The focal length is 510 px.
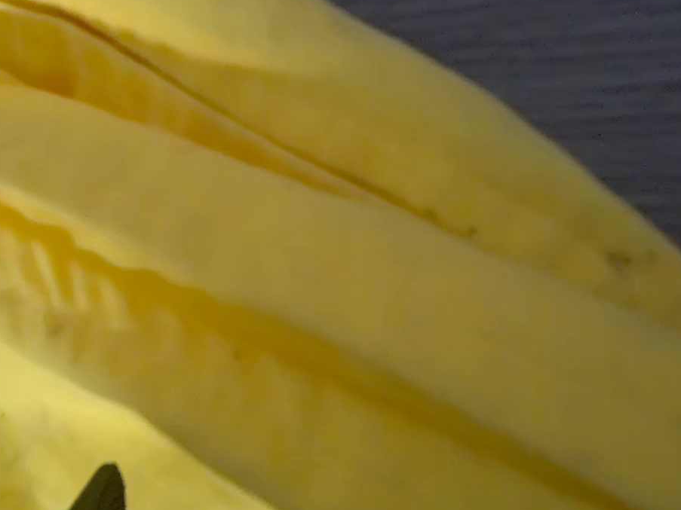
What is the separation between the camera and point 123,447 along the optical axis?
0.379ft

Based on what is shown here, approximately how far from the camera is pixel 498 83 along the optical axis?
89mm

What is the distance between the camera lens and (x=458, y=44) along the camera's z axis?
8.8 centimetres

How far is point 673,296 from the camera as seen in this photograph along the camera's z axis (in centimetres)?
9.2

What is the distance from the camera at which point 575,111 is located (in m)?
0.089

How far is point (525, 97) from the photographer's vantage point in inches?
3.51

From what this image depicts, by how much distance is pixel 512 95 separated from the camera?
0.293 ft

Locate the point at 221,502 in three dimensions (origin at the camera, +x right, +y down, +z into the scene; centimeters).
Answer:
(-2.7, 5.0, 11.3)

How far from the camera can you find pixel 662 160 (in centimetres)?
8.9

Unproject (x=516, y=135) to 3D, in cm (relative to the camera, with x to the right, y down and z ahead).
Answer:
(2.8, -1.9, 8.9)

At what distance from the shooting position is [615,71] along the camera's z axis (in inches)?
3.40
